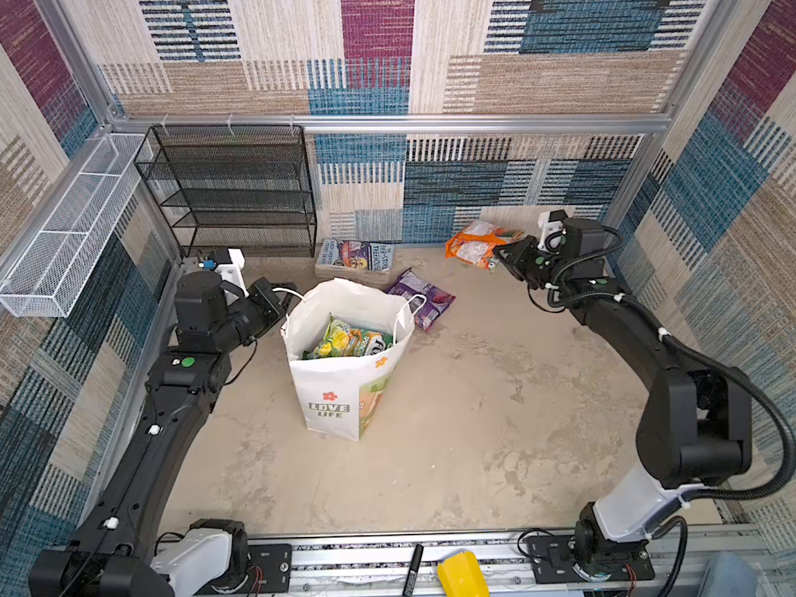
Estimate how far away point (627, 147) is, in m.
1.065
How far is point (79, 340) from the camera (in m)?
0.852
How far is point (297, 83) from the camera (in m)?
0.919
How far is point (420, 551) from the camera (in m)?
0.760
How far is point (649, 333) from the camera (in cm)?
55.8
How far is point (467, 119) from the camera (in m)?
1.002
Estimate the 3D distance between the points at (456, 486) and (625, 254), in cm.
77.8
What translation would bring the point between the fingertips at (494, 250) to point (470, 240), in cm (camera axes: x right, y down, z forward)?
-3.7, -2.7, 5.9
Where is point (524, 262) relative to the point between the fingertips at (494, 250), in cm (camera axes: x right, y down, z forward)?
3.0, 3.2, -9.4
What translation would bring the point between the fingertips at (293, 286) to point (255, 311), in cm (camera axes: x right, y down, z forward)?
-3.9, 3.8, -10.1
